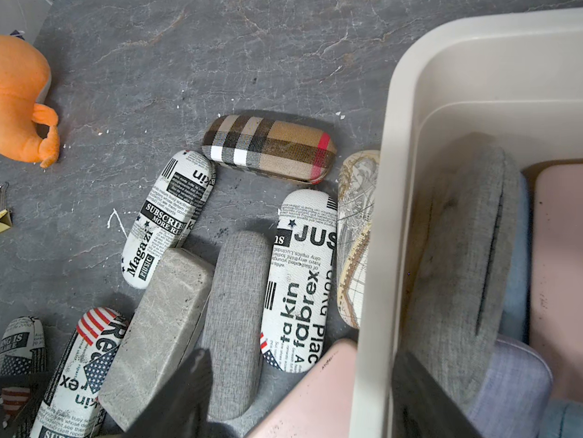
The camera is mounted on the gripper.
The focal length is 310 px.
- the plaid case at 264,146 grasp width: 2.3 inches
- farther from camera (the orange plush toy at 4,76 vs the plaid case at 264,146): The orange plush toy
